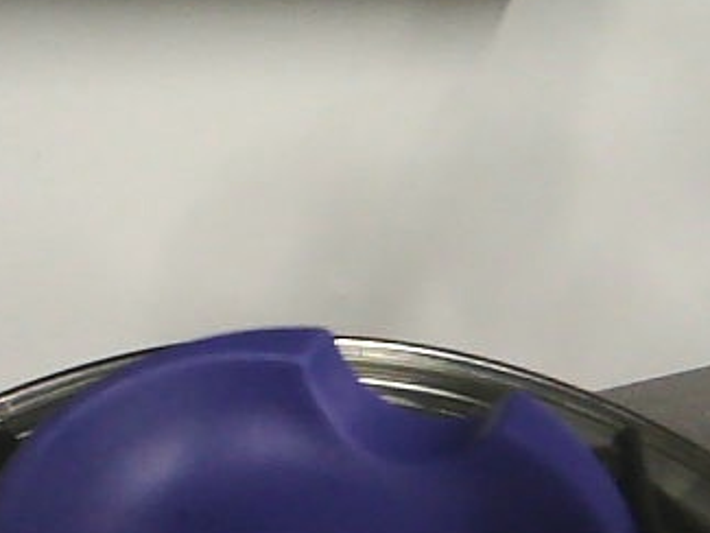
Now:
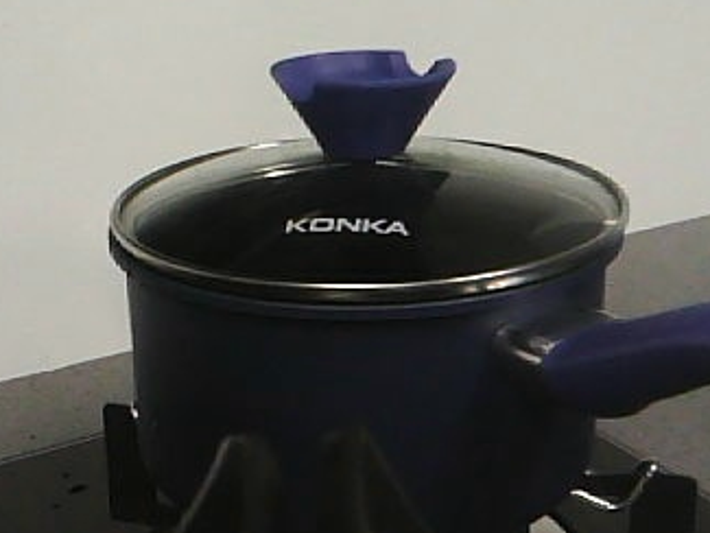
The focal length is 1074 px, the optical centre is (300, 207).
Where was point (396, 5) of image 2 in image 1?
[465, 139]
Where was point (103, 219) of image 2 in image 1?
hidden
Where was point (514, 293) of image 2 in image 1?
out of view
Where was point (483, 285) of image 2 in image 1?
out of view
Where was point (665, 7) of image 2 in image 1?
out of view
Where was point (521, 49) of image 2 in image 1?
[587, 186]
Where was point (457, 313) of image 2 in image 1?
out of view
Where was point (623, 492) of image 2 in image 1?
out of view
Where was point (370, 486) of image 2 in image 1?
on the gripper
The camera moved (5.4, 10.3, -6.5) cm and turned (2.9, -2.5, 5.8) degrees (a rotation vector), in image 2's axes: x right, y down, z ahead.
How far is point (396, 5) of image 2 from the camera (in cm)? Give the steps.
Same point in image 1: (465, 139)
Lens distortion: small
Without the rotation = (465, 139) rotated by (-2.9, 2.5, -5.8) degrees = (508, 174)
Disparity in y = 174 - 5 = 169 px
Pixels from centre = 174 - 207 = -33 px
Depth = (focal length · move down - pixels from centre · move ahead) / disparity = (1074 · 10.3 - (-33) · (-6.5)) / 169 = (11062.2 - 214.5) / 169 = 10847.7 / 169 = 64.2 cm
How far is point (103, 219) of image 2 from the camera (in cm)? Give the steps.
Same point in image 1: hidden, so can't triangulate
Depth by eye ≈ 59.0 cm
